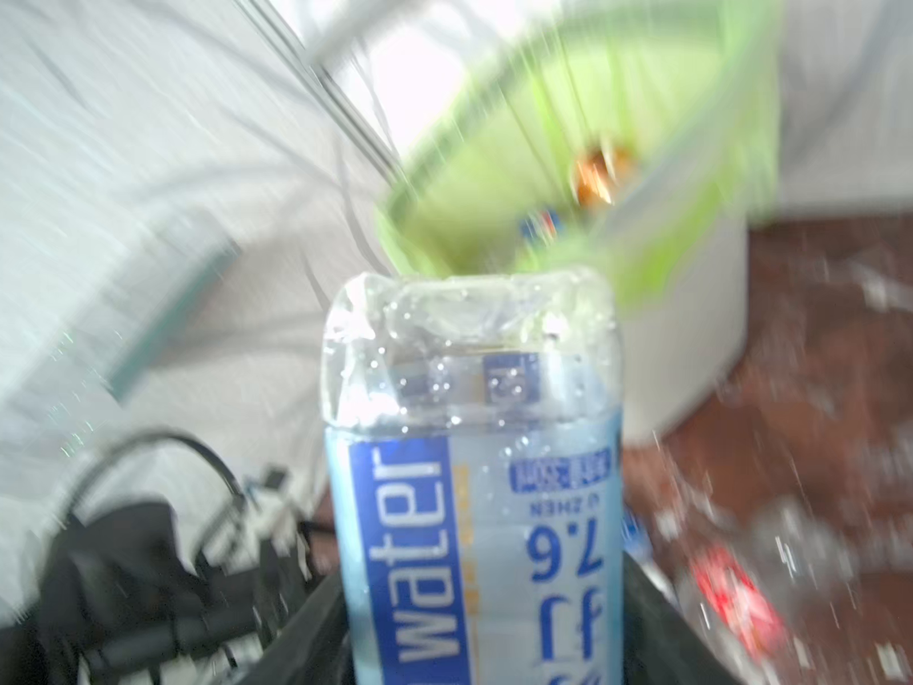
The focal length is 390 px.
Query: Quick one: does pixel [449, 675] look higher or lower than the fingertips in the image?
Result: Pixel [449, 675] is lower in the image.
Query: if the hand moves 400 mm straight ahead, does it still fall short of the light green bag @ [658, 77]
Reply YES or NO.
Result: NO
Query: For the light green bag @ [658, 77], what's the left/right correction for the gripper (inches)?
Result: My estimate is 5.3 in to the right.
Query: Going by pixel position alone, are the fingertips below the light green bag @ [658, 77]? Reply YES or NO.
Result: YES.
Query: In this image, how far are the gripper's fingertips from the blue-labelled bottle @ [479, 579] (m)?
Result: It's 0.037 m.
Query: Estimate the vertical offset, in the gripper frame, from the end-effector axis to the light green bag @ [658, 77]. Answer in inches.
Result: Shift 4.9 in up.
